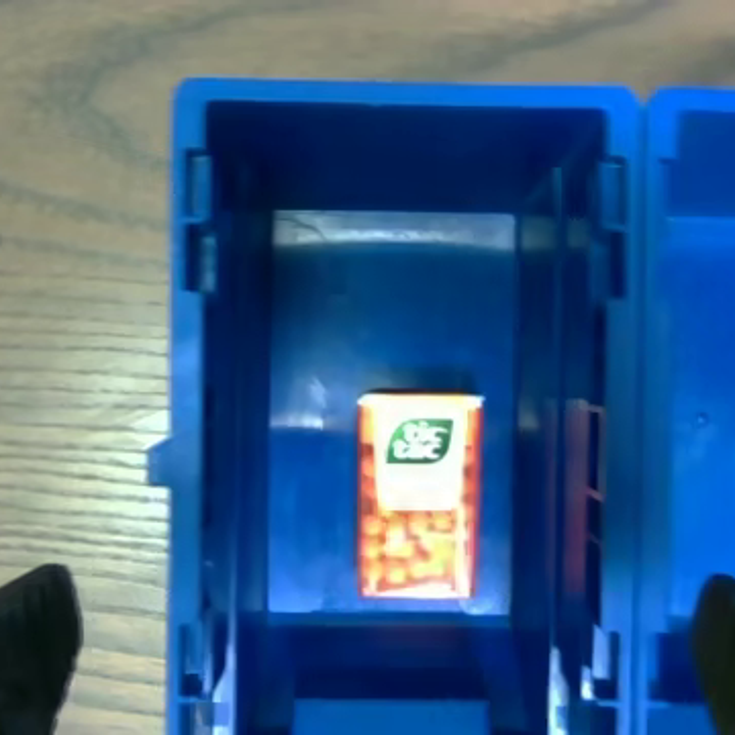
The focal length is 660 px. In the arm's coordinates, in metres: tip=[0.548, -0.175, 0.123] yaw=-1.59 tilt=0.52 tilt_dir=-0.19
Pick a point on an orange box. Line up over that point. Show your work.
Orange box: at (419, 427)
Spot straight below the gripper: (364, 514)
Offset right in the picture ~ 0.015 m
Offset up in the picture ~ 0.024 m
Picture right, in the arm's axes = (cos(yaw), sin(yaw)) = (cos(-1.59), sin(-1.59)) = (-0.019, -1.000)
Picture up, in the arm's axes = (-sin(yaw), cos(yaw)) = (1.000, -0.019)
Move = offset right * picture right + offset up * picture up = 0.015 * (-0.019, -1.000) + 0.024 * (1.000, -0.019) = (0.024, -0.015) m
New position = tip + move = (0.548, -0.175) + (0.024, -0.015) = (0.572, -0.190) m
Length of the move = sqrt(0.024**2 + (-0.015)**2) = 0.028 m
Lined up before the move (within 0.02 m)? 0.028 >= 0.02, so no
